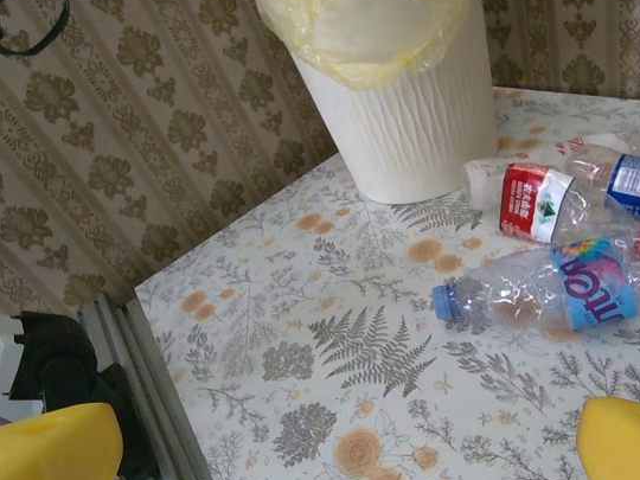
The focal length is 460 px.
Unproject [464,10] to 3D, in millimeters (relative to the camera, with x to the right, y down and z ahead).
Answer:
(148, -236, 469)

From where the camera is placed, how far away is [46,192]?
2.317ft

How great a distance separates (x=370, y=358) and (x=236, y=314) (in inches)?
8.39

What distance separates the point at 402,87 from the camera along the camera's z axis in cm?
50.7

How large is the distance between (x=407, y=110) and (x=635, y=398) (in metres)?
0.363

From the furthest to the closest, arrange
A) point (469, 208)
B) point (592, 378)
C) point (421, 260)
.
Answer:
point (469, 208)
point (421, 260)
point (592, 378)

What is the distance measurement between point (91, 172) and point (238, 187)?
0.241 m

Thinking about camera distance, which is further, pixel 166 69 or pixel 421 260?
pixel 166 69

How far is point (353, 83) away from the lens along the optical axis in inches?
19.55

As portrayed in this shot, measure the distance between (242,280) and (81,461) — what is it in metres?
0.574

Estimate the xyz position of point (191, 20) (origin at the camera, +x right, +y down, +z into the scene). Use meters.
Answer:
(-0.200, -0.341, 0.732)

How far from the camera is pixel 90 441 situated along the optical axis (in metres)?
0.085

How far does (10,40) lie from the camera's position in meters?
0.629

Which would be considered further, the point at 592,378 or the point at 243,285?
the point at 243,285

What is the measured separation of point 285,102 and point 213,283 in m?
0.373

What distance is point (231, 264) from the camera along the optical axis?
2.283ft

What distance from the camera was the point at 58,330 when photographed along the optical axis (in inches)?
17.81

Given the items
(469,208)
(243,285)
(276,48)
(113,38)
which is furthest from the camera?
(276,48)

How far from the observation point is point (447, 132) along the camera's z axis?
55.7 cm

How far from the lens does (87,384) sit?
1.489ft

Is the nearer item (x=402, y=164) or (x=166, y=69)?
(x=402, y=164)

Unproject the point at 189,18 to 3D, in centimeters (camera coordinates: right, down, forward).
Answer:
(-20.3, -34.4, 73.0)

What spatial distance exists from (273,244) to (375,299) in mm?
228
